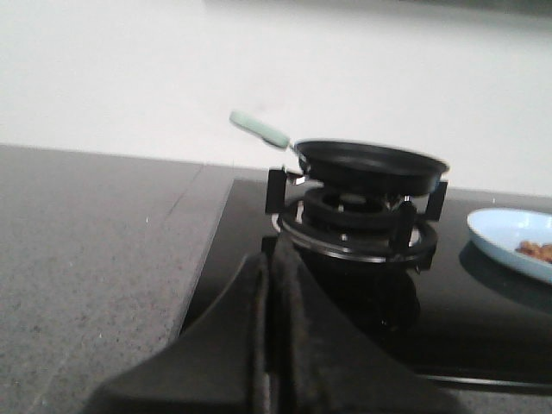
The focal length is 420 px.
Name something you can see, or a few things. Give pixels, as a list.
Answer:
- glossy black cooktop (482, 328)
- black frying pan (370, 166)

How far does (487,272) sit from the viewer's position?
0.406 meters

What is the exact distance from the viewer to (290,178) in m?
0.449

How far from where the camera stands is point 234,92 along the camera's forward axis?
2.309ft

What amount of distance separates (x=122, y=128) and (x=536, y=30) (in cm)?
69.3

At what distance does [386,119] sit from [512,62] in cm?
21.7

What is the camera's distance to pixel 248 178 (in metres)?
0.672

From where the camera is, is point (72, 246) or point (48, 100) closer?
point (72, 246)

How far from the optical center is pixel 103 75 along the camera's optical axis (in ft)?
2.270

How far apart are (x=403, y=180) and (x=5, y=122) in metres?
0.664

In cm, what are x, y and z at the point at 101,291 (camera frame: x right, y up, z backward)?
(-13.2, -7.8, -32.1)

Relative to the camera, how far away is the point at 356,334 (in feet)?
0.238

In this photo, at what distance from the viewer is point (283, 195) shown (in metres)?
0.453

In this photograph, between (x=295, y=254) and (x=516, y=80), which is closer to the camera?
(x=295, y=254)

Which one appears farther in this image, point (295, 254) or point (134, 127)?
point (134, 127)

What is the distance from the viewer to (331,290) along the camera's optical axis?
344 millimetres

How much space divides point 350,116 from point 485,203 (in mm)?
251

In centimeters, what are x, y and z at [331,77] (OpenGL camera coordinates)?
(9.1, 18.2, -69.8)
